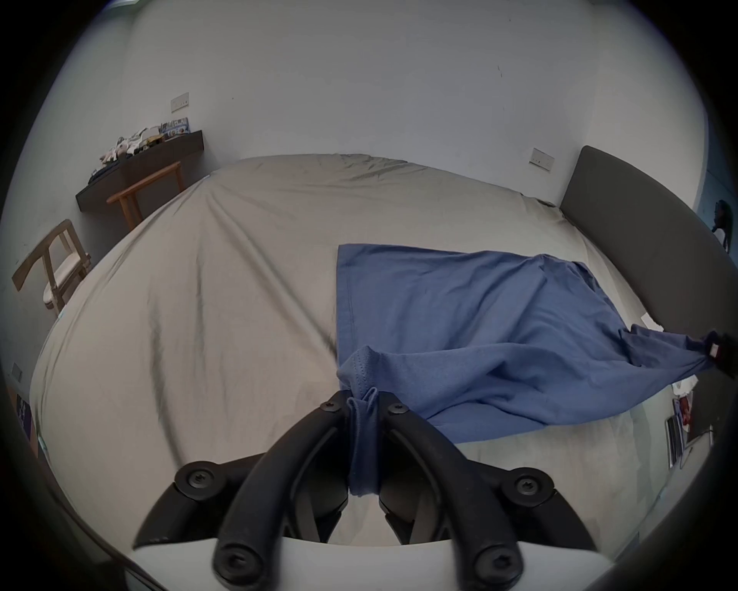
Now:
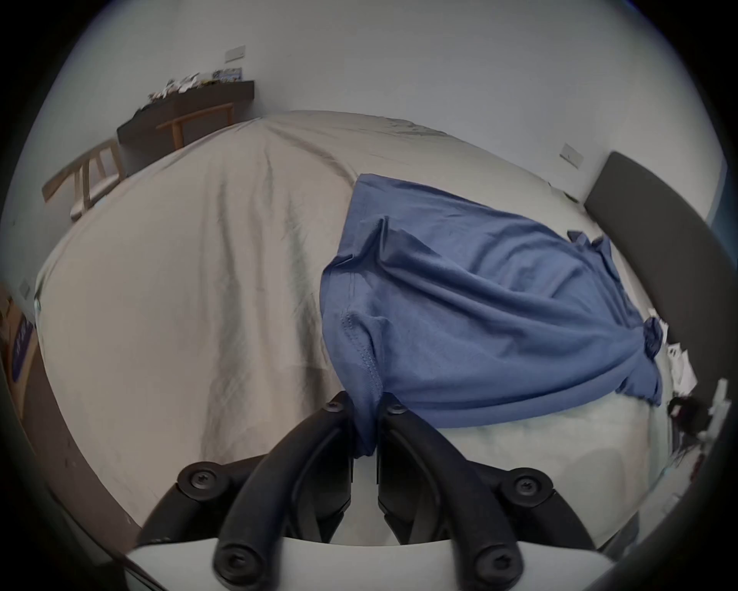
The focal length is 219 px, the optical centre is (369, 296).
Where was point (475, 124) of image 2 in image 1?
[436, 146]
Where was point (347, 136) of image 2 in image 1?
[292, 204]
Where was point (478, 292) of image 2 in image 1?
hidden
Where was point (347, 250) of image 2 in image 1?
hidden
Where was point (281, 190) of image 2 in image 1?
[213, 354]
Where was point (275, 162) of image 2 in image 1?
[207, 287]
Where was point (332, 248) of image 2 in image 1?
hidden
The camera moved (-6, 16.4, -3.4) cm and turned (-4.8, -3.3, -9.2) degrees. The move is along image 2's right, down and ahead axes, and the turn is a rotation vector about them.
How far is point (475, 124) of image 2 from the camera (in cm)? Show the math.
In image 1: (436, 146)
Lens distortion: too large to triangulate
Estimated depth: about 85.4 cm
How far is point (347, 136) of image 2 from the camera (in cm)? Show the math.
In image 1: (292, 204)
Lens distortion: too large to triangulate
Estimated depth: about 52.0 cm
